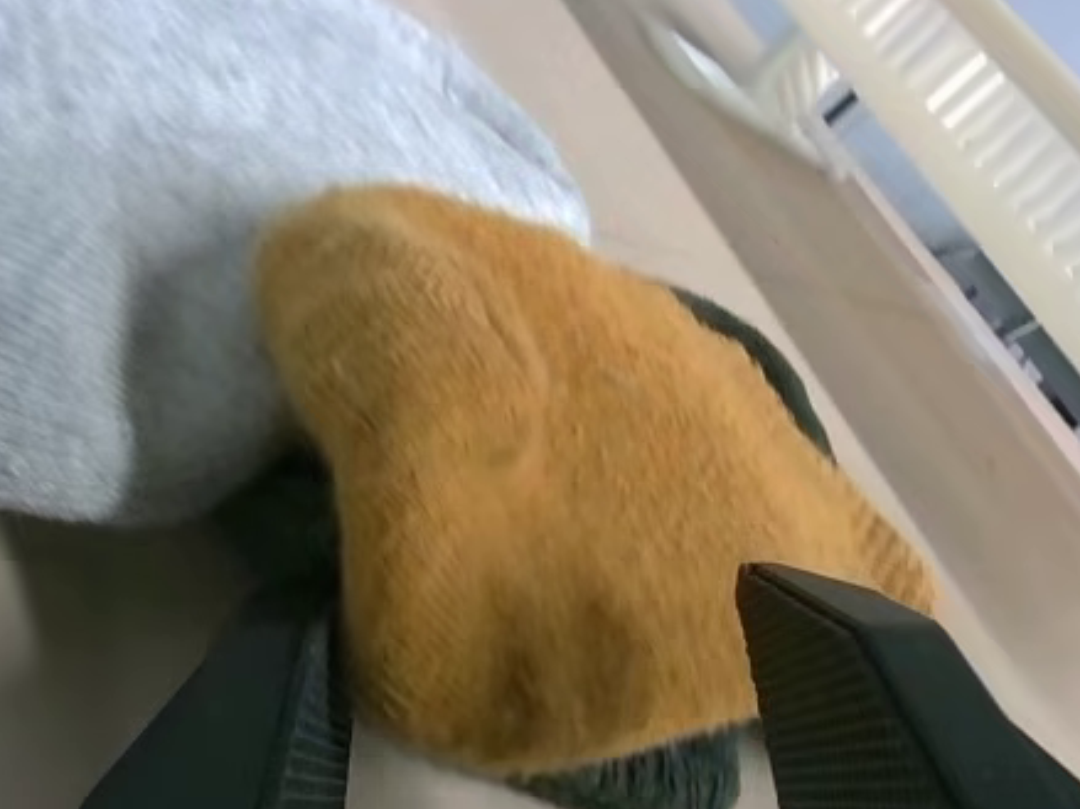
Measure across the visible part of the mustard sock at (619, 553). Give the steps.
Actual size: about 7.0 cm
Opposite edges: (522, 220), (676, 744)
Apparent size = sqrt((676 - 522)^2 + (744 - 220)^2) = 546 px
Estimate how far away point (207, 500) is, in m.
0.101
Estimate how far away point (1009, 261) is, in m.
0.299
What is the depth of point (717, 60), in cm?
52.0
